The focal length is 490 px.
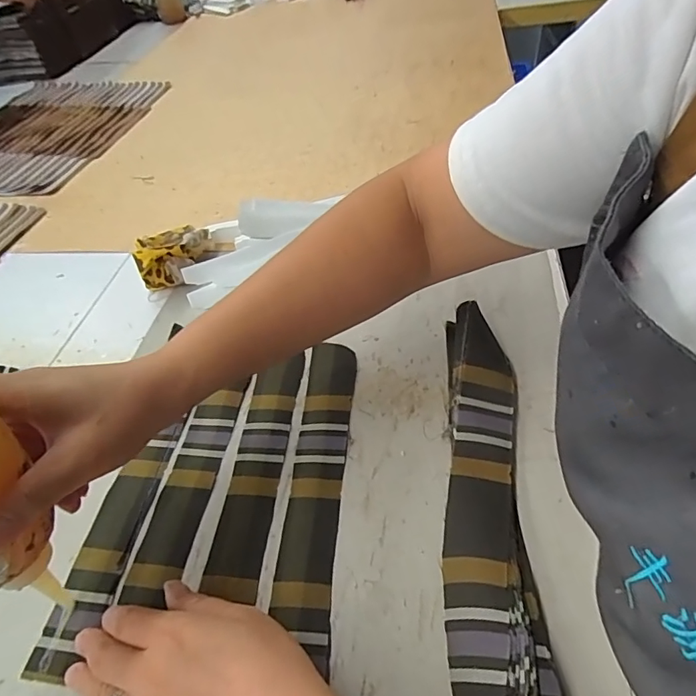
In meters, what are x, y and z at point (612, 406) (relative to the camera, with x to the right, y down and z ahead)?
(0.096, 0.021, 0.182)

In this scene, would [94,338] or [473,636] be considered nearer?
[473,636]

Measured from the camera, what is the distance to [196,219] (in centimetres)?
60.3

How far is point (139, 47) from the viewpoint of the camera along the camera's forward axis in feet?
3.732

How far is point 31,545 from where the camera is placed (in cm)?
22.1

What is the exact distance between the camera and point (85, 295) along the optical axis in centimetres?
49.9

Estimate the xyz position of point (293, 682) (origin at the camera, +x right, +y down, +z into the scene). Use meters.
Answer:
(-0.023, 0.140, 0.201)

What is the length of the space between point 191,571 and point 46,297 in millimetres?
370

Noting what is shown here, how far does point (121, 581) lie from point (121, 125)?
2.586 ft

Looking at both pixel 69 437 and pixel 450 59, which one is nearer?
pixel 69 437

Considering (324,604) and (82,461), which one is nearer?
(82,461)

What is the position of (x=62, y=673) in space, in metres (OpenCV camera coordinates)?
(-0.158, 0.180, 0.258)

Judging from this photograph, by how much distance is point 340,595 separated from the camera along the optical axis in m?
0.274

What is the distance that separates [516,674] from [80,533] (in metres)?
0.271

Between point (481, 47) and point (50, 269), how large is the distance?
2.415 ft

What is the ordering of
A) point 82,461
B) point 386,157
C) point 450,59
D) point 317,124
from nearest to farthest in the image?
1. point 82,461
2. point 386,157
3. point 317,124
4. point 450,59

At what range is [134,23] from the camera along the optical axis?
1224 millimetres

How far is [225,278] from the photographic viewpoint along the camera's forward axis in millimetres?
468

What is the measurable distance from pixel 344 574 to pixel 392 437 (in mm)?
99

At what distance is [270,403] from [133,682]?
19.6 centimetres

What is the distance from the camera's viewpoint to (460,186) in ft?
0.917

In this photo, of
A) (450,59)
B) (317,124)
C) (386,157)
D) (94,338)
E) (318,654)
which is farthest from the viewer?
(450,59)

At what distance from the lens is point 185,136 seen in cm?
78.0
